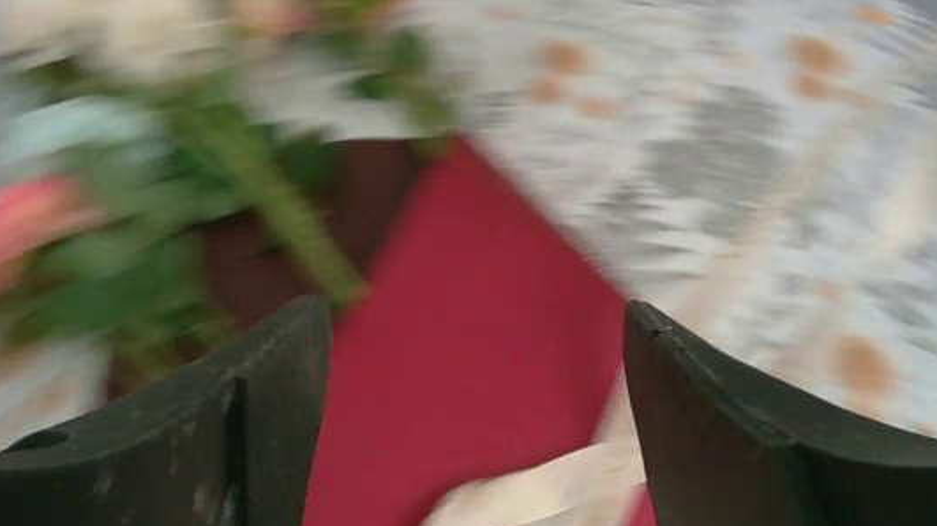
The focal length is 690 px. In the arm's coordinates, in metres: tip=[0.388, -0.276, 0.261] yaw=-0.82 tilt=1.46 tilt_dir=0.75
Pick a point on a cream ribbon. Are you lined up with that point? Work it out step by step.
Cream ribbon: pixel (567, 507)
Where the gripper would land if it went straight down: (451, 509)
Offset right in the picture ≈ 0.055 m
Offset up in the picture ≈ 0.005 m
Picture right, in the arm's axes = (cos(yaw), sin(yaw)) = (cos(-0.82), sin(-0.82)) = (0.682, -0.731)
Picture up, in the arm's axes = (-sin(yaw), cos(yaw)) = (0.731, 0.682)
Move = offset right · picture right + offset up · picture up = 0.055 · (0.682, -0.731) + 0.005 · (0.731, 0.682) = (0.041, -0.037) m
New position = tip + move = (0.388, -0.276) + (0.041, -0.037) = (0.429, -0.313) m
Distance to move = √(0.041² + (-0.037)²) = 0.055 m
Lined up (within 0.02 m)? 0.055 ≥ 0.02, so no
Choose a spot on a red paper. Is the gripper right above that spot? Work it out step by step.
Red paper: pixel (477, 360)
Where the gripper would land if it went straight down: (451, 509)
Offset right in the picture ≈ 0.011 m
Offset up in the picture ≈ 0.076 m
Picture right, in the arm's axes = (cos(yaw), sin(yaw)) = (cos(-0.82), sin(-0.82)) = (0.682, -0.731)
Picture up, in the arm's axes = (-sin(yaw), cos(yaw)) = (0.731, 0.682)
Move = offset right · picture right + offset up · picture up = 0.011 · (0.682, -0.731) + 0.076 · (0.731, 0.682) = (0.063, 0.044) m
New position = tip + move = (0.388, -0.276) + (0.063, 0.044) = (0.451, -0.232) m
Distance to move = √(0.063² + 0.044²) = 0.077 m
Lined up (within 0.02 m)? 0.077 ≥ 0.02, so no
